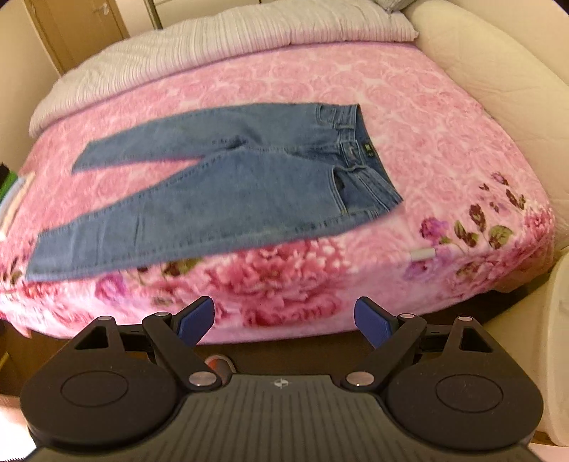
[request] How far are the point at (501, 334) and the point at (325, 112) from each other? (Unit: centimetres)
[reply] 77.6
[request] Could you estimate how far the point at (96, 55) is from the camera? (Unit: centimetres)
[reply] 96.1
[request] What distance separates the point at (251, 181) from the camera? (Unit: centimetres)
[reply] 51.1
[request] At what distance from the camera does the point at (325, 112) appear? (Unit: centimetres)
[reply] 61.6
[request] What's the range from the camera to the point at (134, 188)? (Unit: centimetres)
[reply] 57.3
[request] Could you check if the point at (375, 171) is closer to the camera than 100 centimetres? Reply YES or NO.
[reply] YES
